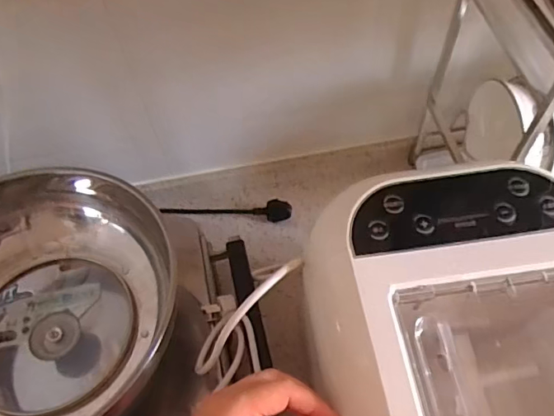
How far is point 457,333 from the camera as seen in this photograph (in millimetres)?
420

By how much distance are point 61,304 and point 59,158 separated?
20.5cm

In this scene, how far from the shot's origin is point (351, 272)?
1.204ft

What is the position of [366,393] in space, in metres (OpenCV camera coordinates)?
(0.063, 0.132, 0.330)

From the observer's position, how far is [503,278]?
1.175 feet

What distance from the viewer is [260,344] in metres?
0.49

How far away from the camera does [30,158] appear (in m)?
0.61

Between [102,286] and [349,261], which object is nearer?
[349,261]

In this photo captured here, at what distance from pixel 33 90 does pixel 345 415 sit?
462mm

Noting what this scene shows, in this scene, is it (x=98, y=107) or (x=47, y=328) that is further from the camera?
(x=98, y=107)

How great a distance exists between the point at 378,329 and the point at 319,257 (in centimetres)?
9.2

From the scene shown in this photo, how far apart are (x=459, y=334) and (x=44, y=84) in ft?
1.63

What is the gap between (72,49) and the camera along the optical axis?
518 mm

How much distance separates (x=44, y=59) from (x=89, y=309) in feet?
0.90

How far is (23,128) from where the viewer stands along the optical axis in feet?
1.85

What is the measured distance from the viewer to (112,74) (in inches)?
22.56

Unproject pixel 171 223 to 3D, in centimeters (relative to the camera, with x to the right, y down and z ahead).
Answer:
(-12.8, 2.1, 58.0)

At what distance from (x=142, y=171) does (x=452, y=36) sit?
46.0cm

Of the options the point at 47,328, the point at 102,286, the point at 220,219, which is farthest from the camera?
the point at 220,219

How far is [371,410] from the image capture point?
0.32 meters

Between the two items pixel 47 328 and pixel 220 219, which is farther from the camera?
pixel 220 219

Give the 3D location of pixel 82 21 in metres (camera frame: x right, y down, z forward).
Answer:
(-0.195, -0.183, 0.496)

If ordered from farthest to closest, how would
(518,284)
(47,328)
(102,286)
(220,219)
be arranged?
1. (220,219)
2. (102,286)
3. (47,328)
4. (518,284)
